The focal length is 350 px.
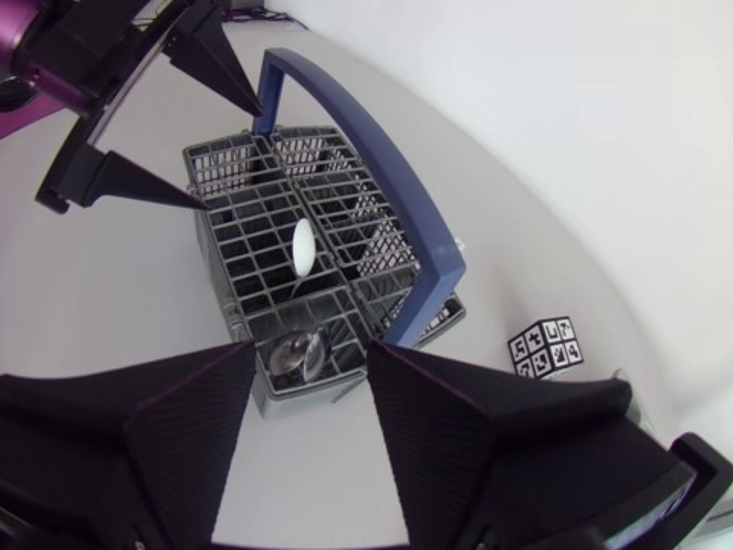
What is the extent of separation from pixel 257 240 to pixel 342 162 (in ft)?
0.377

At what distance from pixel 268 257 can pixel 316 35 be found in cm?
82.0

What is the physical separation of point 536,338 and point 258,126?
35.5cm

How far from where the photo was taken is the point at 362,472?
0.271 metres

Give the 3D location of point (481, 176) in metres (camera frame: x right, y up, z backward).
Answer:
(0.208, 0.170, -0.576)

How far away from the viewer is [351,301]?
21.5cm

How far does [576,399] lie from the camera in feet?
0.163

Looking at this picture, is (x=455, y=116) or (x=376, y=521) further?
(x=455, y=116)

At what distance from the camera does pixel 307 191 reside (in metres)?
0.256

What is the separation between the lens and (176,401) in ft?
0.197

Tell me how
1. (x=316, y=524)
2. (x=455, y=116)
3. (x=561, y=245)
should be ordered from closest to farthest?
(x=316, y=524) < (x=561, y=245) < (x=455, y=116)

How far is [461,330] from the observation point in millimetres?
384

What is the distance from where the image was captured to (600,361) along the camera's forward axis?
43.7 cm

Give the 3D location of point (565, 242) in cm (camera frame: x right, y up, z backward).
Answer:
(37.0, 5.4, -56.4)

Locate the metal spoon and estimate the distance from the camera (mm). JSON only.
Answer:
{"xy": [298, 359], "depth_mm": 175}

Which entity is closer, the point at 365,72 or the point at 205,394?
the point at 205,394

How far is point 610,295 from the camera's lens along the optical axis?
1.753 feet

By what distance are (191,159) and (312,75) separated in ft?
0.434
